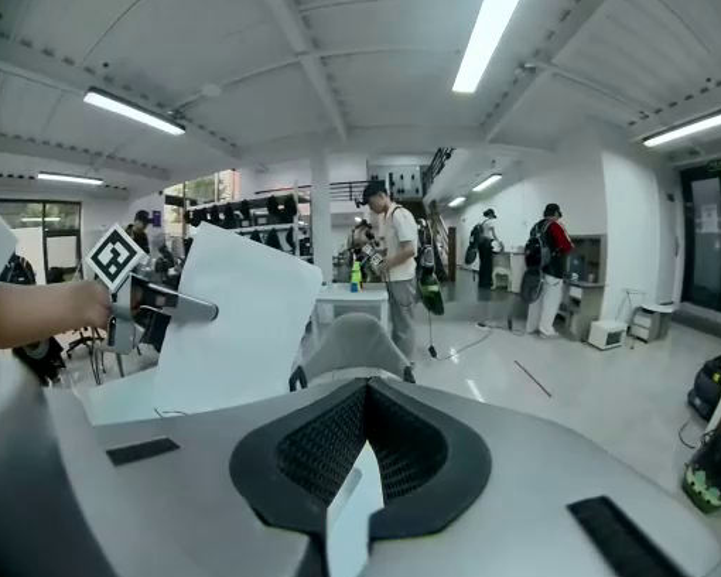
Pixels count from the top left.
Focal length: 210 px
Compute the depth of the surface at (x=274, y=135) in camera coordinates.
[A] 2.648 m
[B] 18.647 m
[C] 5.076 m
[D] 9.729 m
[A] 2.648 m

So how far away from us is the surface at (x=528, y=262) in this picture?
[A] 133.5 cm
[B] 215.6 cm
[B] 215.6 cm

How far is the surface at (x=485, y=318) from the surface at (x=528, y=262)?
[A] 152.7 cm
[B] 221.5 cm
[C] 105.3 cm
[C] 105.3 cm

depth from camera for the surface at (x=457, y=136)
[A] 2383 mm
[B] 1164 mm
[A] 2383 mm

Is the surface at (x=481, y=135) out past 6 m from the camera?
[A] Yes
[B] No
[B] No

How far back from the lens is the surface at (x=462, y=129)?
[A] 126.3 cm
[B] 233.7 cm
[B] 233.7 cm

